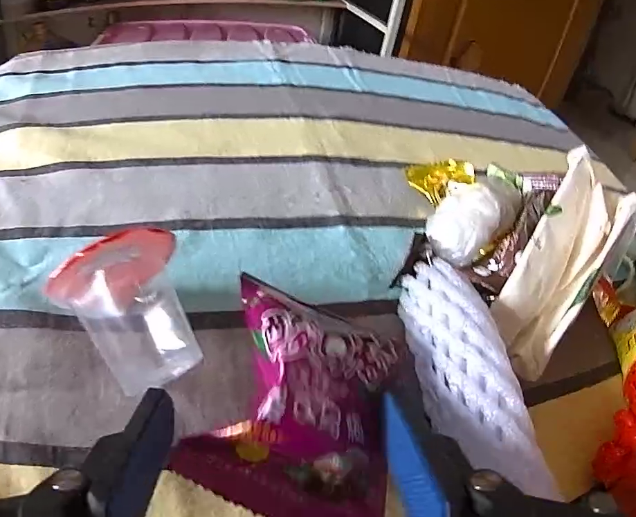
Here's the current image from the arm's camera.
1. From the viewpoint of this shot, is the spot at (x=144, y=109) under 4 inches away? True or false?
False.
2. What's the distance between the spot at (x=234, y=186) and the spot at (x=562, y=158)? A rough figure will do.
Going straight from the spot at (x=234, y=186) to the spot at (x=562, y=158) covers 12 inches.
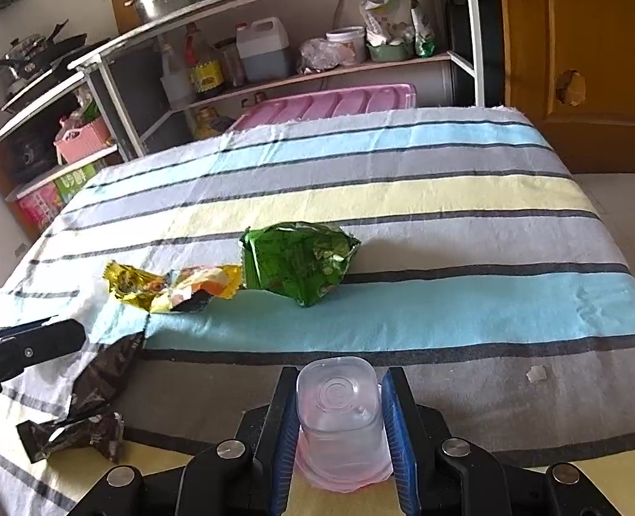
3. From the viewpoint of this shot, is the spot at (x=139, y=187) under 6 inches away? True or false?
False.
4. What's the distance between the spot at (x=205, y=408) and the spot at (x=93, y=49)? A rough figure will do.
Going straight from the spot at (x=205, y=408) to the spot at (x=93, y=49) covers 52 inches.
